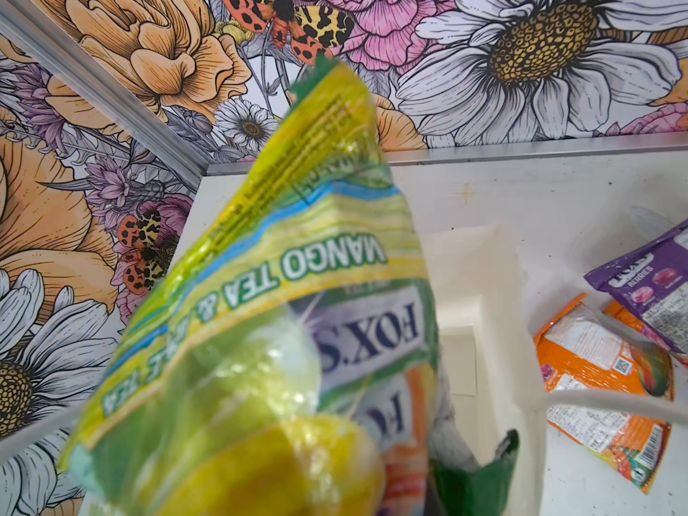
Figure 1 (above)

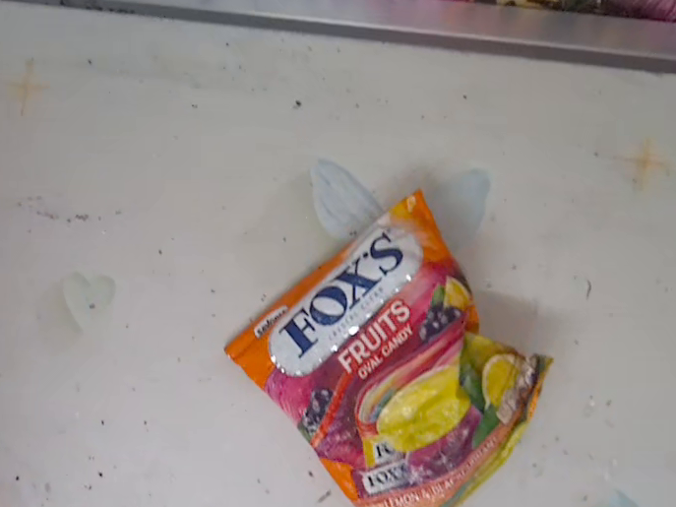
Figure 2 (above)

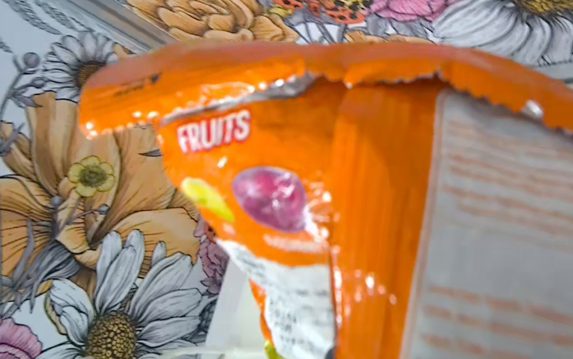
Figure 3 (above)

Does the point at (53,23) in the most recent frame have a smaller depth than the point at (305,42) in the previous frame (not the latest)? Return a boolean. False
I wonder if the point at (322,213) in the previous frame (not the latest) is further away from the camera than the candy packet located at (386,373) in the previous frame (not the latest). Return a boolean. True
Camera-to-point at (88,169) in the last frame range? 29.9 inches.
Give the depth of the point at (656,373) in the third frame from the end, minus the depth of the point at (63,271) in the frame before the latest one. -5.2 inches.
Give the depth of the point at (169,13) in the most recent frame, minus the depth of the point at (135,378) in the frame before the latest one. 13.6 inches.
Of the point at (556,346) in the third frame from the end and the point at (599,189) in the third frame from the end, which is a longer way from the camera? The point at (599,189) in the third frame from the end.
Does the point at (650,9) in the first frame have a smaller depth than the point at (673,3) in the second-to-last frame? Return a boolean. True
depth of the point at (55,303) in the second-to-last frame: 15.5 inches.
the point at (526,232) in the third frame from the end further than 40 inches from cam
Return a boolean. False
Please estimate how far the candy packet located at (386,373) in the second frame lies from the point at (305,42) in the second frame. 8.1 inches.
